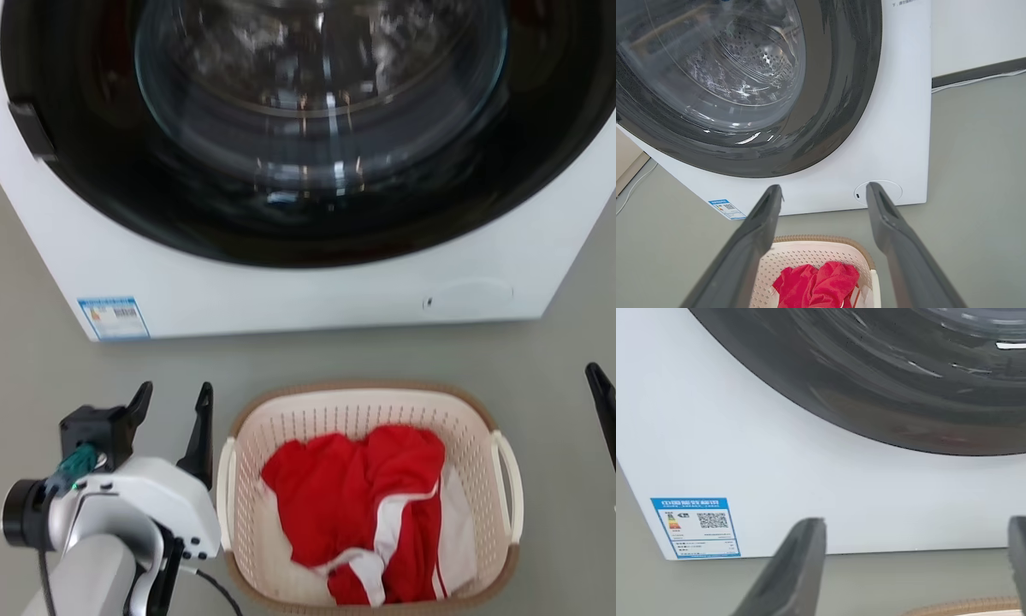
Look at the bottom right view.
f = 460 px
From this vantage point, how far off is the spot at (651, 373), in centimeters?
37.2 cm

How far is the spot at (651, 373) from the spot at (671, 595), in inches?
11.3 in

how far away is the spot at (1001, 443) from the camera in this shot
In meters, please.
0.363 m

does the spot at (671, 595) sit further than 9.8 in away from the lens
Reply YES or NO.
YES

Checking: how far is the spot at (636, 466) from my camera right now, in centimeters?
44.1 cm

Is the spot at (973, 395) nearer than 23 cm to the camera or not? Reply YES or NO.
NO

